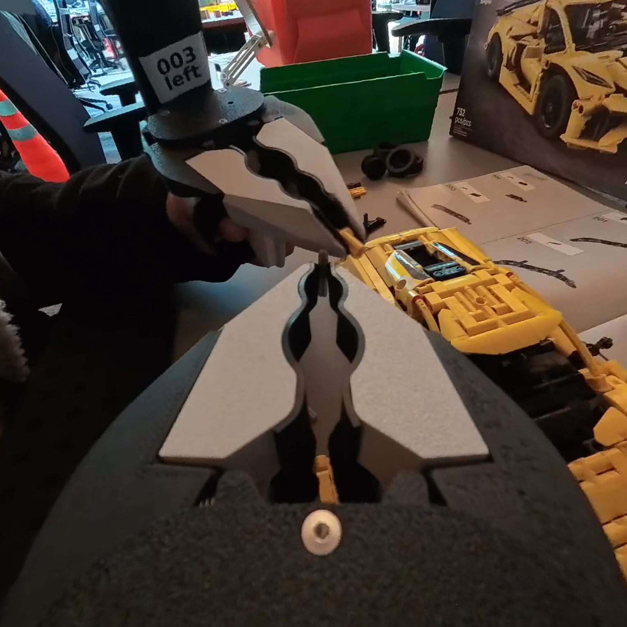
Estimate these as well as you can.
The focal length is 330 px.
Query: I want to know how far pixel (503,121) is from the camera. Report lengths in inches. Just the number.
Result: 17.9
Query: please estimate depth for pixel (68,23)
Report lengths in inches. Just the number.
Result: 140.1
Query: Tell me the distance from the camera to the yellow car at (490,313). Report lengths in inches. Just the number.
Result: 7.4
